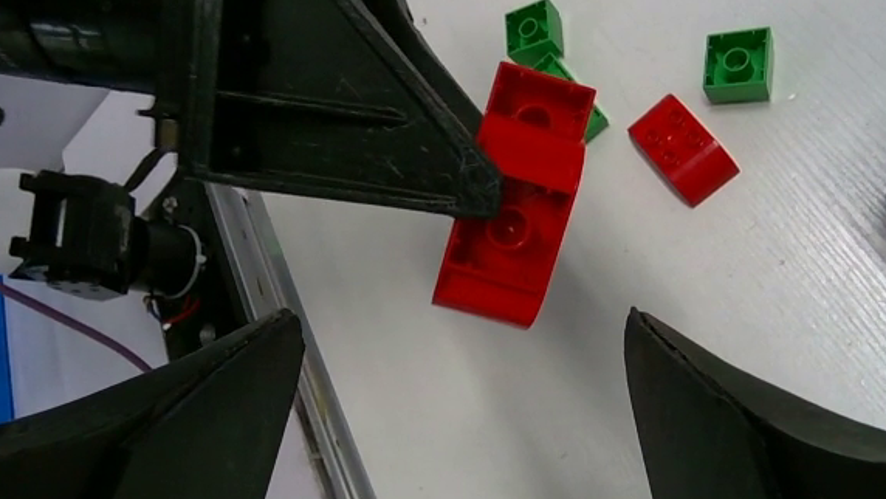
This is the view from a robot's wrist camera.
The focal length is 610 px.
Input: Suppose the gripper slides to the right. Is it moving toward the square green brick located at (738, 55)?
Output: Yes
Input: Hey, if I nudge the gripper 47 cm forward, are the fingertips going to end up past the square green brick located at (738, 55)?
Output: Yes
